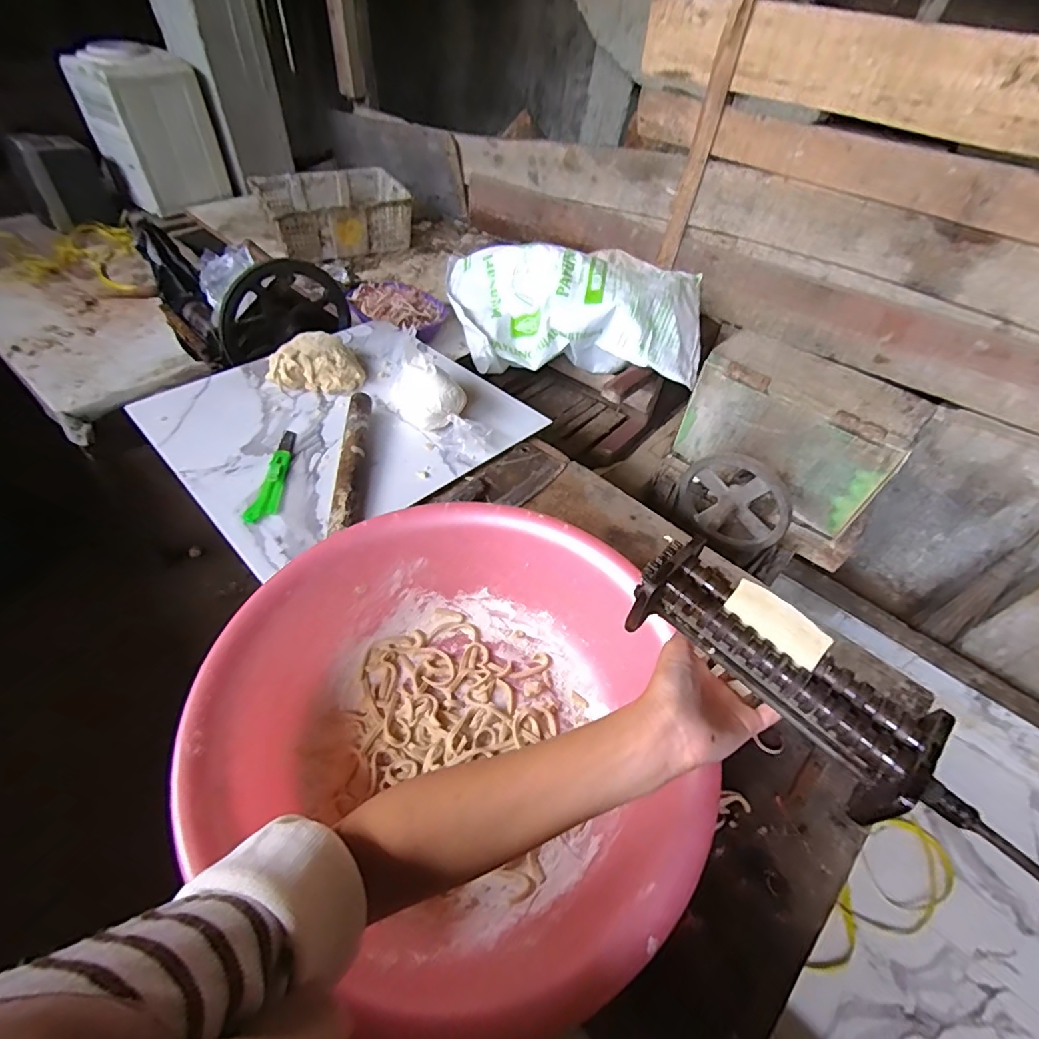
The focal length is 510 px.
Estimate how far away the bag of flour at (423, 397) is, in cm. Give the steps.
Edge pixels: (402, 363), (461, 414)
True size parallel to the image plane ~ 12.5 cm
Apparent size = sqrt((461 - 402)**2 + (414 - 363)**2) = 78 px
Distance from the camera = focal length * true size / apparent size = 510 * 12.5 / 78 = 81.7 cm
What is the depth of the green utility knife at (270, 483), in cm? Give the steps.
Edge pixels: (294, 433), (248, 524)
True size parallel to the image plane ~ 14.7 cm
Apparent size = sqrt((294 - 248)**2 + (524 - 433)**2) = 102 px
Distance from the camera = focal length * true size / apparent size = 510 * 14.7 / 102 = 73.5 cm
